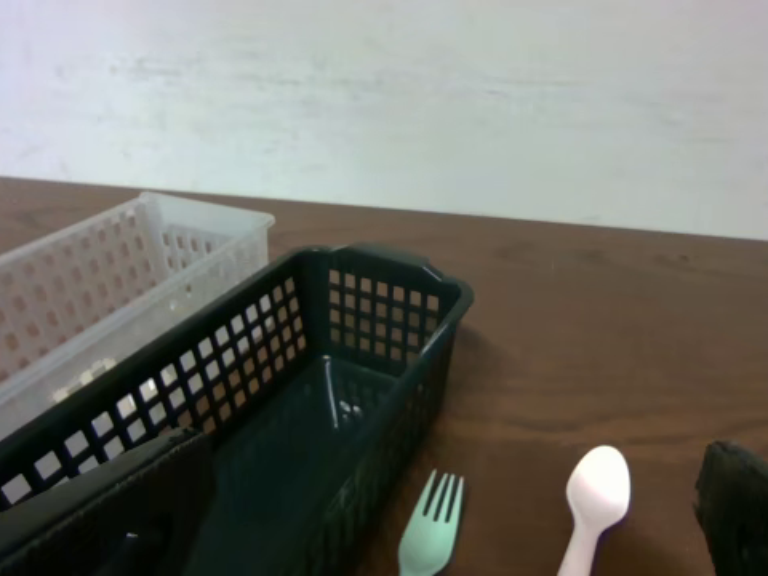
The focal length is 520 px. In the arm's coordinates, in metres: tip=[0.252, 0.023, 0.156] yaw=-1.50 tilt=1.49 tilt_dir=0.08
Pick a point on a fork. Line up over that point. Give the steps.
Fork: pixel (429, 536)
Where the gripper would land: below the image
Gap right in the image ≈ -0.013 m
Gap up in the image ≈ 0.102 m
Image right, in the arm's axes = (cos(yaw), sin(yaw)) = (cos(-1.50), sin(-1.50)) = (0.071, -0.997)
Image up, in the arm's axes = (-sin(yaw), cos(yaw)) = (0.997, 0.071)
Move = gap right × image right + gap up × image up = -0.013 × (0.071, -0.997) + 0.102 × (0.997, 0.071) = (0.101, 0.020) m
Goal = tip + move = (0.252, 0.023) + (0.101, 0.020) = (0.353, 0.043) m
Length of the move = √(0.101² + 0.020²) = 0.103 m
Lined up already (within 0.02 m)? 0.103 ≥ 0.02, so no
